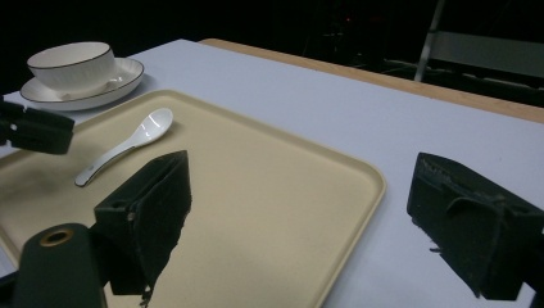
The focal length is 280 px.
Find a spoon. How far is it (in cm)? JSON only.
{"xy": [153, 126], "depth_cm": 35.3}
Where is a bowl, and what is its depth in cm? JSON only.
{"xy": [72, 67], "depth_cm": 38.7}
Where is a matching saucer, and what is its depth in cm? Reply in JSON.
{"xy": [123, 84], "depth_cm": 46.8}
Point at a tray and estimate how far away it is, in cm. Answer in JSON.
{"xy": [288, 195], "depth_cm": 27.2}
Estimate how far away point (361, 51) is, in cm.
183.2
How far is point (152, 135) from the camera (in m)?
0.344
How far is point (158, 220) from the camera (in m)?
0.071
